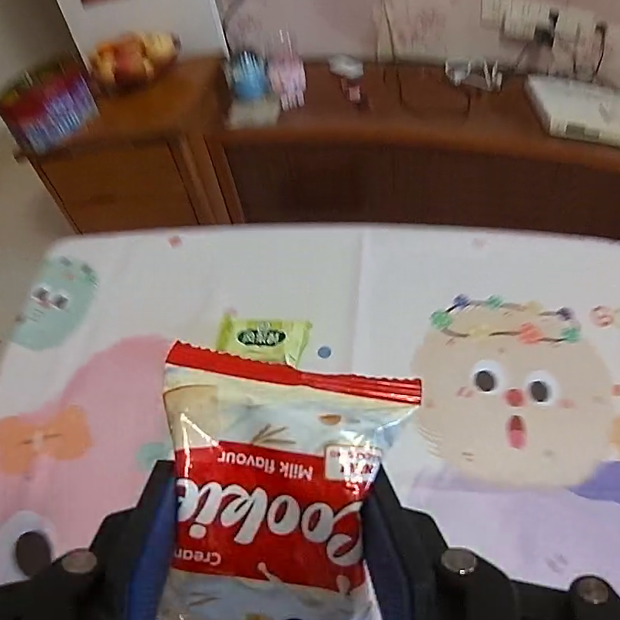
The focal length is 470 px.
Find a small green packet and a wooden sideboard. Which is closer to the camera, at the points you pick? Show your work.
Small green packet: pixel (263, 334), depth ≈ 36.7 cm
Wooden sideboard: pixel (419, 159), depth ≈ 102.0 cm
Depths: 36.7 < 102.0
Closer to the camera: small green packet
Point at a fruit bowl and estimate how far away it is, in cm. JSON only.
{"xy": [135, 55], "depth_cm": 98.8}
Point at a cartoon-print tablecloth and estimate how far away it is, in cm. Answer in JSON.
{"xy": [535, 512], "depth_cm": 27.2}
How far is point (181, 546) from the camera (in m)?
0.107
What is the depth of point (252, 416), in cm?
11.3
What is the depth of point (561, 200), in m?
0.991
